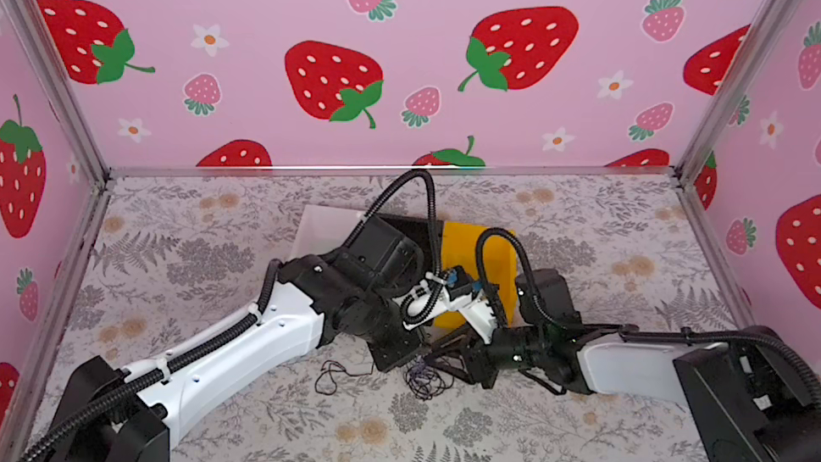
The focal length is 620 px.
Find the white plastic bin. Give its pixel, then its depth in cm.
(320, 228), 109.4 cm
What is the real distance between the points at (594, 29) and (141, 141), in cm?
85.9
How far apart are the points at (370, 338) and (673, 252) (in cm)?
69.4
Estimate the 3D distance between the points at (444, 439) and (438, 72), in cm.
62.3
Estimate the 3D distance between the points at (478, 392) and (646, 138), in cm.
64.0
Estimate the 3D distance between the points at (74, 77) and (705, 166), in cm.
120.7
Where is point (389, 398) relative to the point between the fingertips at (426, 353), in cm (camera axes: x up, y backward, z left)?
-7.4, -2.9, 5.3
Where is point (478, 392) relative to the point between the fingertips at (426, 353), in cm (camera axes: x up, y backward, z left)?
-6.5, -3.7, -8.3
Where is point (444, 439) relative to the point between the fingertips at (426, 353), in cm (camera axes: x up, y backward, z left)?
-12.2, 1.0, -2.5
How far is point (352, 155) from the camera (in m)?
1.245
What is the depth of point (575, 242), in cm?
112.9
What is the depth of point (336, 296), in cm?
59.3
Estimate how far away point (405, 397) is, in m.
0.935
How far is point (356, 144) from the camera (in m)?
1.221
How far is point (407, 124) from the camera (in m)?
1.197
